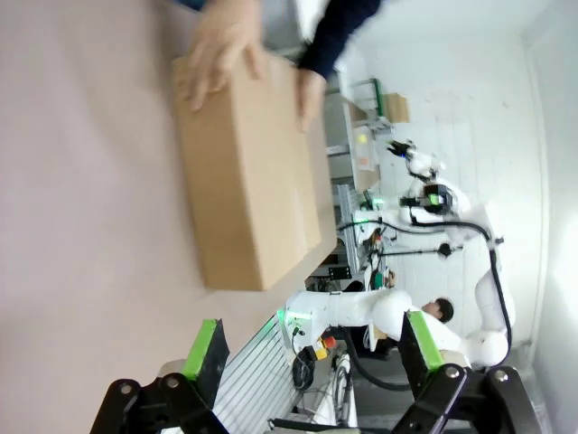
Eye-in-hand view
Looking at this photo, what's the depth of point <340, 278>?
79.9 in

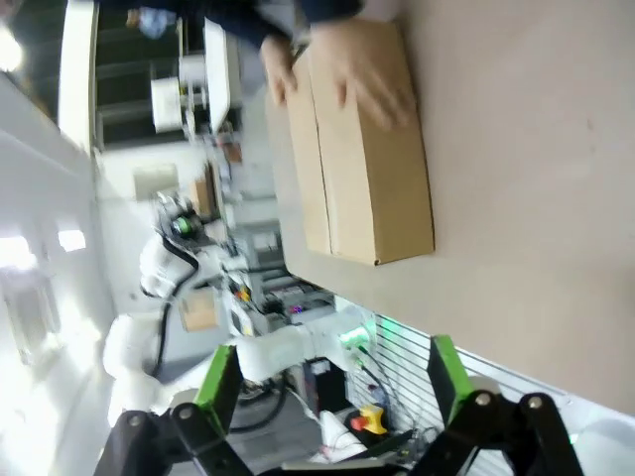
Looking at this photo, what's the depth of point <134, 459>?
3.2 in

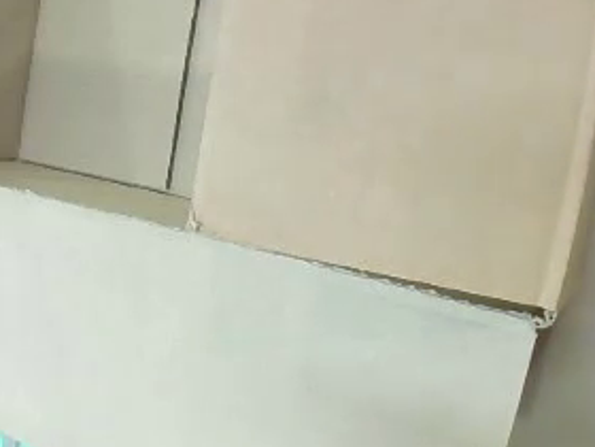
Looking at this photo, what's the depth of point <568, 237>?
9.3 in

